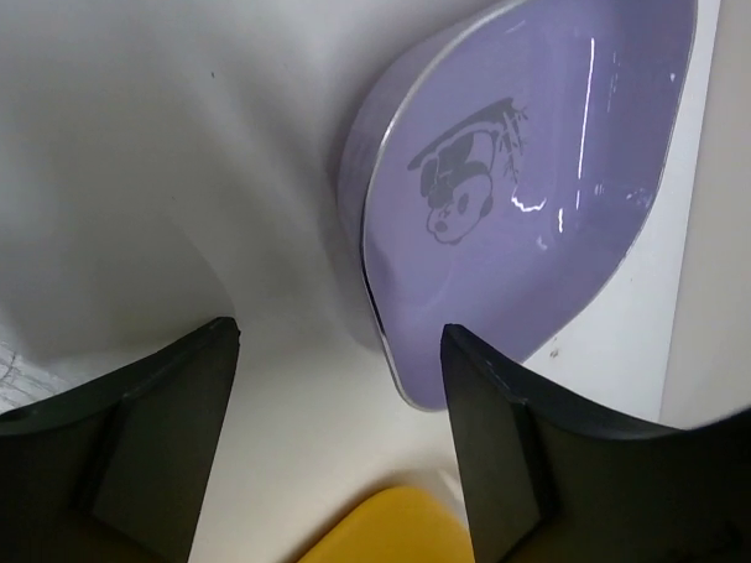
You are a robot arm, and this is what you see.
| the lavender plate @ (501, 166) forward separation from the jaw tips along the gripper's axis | 7 cm |
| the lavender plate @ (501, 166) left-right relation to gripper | right |
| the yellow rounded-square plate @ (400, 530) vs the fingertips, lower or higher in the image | lower |
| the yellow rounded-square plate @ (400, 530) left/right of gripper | right |
